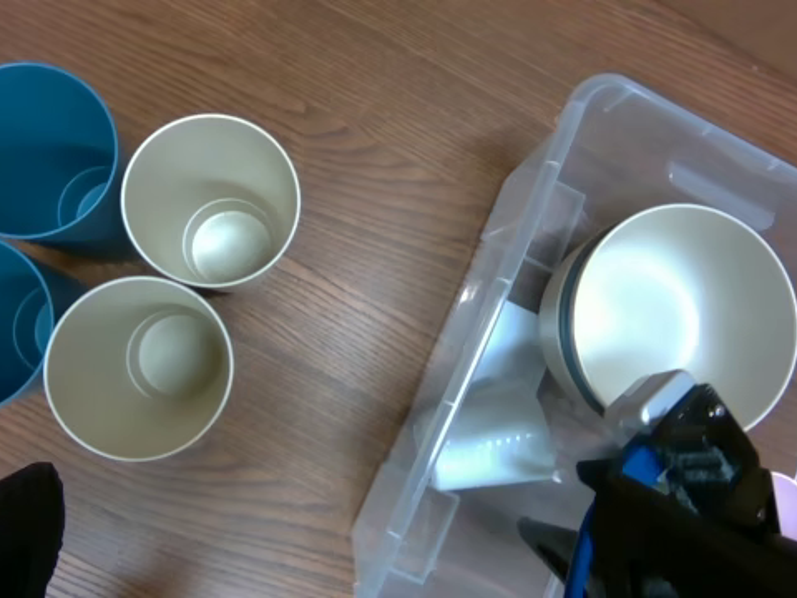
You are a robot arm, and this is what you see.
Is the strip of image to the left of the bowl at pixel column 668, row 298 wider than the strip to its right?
yes

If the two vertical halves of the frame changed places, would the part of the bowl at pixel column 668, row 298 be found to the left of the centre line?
yes

